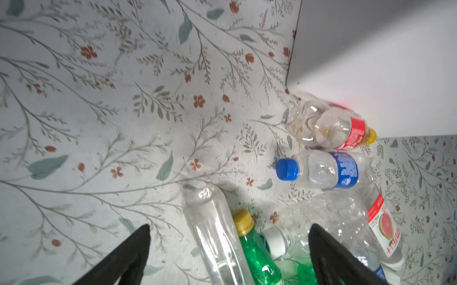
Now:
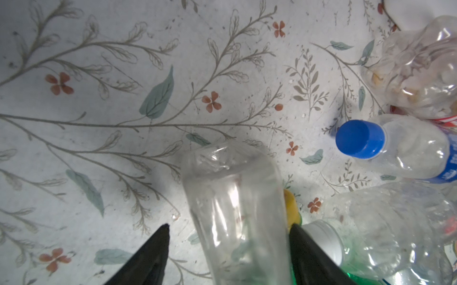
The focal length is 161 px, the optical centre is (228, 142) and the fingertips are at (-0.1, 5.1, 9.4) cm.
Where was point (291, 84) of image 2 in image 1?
[241, 144]
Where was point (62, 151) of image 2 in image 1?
[117, 207]
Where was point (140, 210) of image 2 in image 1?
[159, 237]
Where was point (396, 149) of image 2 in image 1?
[308, 172]
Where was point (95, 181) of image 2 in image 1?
[134, 222]
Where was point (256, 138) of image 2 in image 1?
[225, 179]
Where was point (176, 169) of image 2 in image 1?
[179, 207]
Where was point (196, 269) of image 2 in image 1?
[197, 275]
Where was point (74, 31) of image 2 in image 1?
[123, 146]
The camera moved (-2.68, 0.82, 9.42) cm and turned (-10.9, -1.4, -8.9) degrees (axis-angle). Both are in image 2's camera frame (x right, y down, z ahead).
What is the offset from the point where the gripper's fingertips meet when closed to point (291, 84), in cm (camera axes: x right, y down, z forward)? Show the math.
Same point in image 1: (241, 144)
Lens distortion: small
Corrected for the turn = (241, 144) rotated by (10.9, 1.4, 8.9) degrees = (247, 116)
Shift in x = 247 - 291 = -44 px
Pixels from centre = 247 - 228 = 19 px
Depth = (focal length * move right - pixels from centre * move ahead) / shift = (161 * (-2.68) - 19 * 9.42) / (-44) = (-431.48 - 178.98) / (-44) = -610.46 / (-44) = 13.9 cm
Right of the camera ≈ 5.4 cm
Down from the camera ≈ -4.7 cm
From the fingertips = (right, down, depth) - fingertips = (5.4, -4.7, 13.9) - (-0.1, 5.1, 9.4) = (5.5, -9.8, 4.5) cm
Would closing now pinch that exact spot? no
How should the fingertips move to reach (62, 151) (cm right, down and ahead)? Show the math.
Same point in image 1: (117, 207)
Lens distortion: small
Corrected for the turn = (117, 207) rotated by (10.9, 1.4, 8.9) degrees = (122, 157)
Shift in x = 122 - 62 = 60 px
Pixels from centre = 122 - 228 = -106 px
Depth = (focal length * move right - pixels from centre * move ahead) / shift = (161 * (-2.68) - (-106) * 9.42) / 60 = (-431.48 - (-998.52)) / 60 = 567.04 / 60 = 9.5 cm
Right of the camera = (x - centre x) * depth / focal length = (62 - 228) * 9.5 / 161 = -9.8 cm
Down from the camera = (y - centre y) * depth / focal length = (151 - 142) * 9.5 / 161 = 0.5 cm
From the fingertips = (right, down, depth) - fingertips = (-9.8, 0.5, 9.5) - (-0.1, 5.1, 9.4) = (-9.7, -4.6, 0.1) cm
Would closing now pinch that exact spot? no
